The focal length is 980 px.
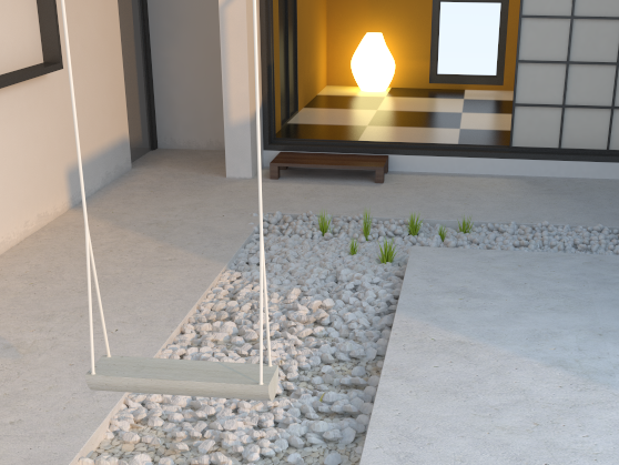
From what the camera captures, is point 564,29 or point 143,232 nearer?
point 143,232

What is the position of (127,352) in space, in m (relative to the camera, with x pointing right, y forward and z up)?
(-0.66, 3.55, -0.43)

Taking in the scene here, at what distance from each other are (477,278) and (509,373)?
100 centimetres

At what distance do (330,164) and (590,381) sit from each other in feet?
10.5

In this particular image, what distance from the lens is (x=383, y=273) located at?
14.6ft

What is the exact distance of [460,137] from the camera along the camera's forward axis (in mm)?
6814

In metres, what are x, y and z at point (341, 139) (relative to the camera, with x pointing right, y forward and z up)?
(0.22, 6.73, 0.61)

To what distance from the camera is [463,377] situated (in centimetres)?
317

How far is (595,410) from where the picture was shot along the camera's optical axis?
2.93m

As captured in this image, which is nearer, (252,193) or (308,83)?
(252,193)

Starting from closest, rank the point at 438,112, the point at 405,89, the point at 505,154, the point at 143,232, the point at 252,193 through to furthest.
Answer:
the point at 143,232, the point at 252,193, the point at 505,154, the point at 438,112, the point at 405,89

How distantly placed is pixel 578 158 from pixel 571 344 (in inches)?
118

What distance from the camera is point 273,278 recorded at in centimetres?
436

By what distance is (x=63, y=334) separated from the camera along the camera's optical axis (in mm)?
3722

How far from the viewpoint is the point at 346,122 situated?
7344mm

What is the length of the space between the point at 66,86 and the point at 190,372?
337 centimetres

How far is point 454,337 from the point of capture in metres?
3.51

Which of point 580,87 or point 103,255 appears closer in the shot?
point 103,255

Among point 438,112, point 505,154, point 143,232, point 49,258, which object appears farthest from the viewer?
point 438,112

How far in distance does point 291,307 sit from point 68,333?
0.89m

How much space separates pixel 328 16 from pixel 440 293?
548 centimetres

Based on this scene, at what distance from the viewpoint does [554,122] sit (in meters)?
6.27

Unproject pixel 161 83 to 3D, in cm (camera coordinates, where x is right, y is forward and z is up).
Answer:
(-101, 699, 100)
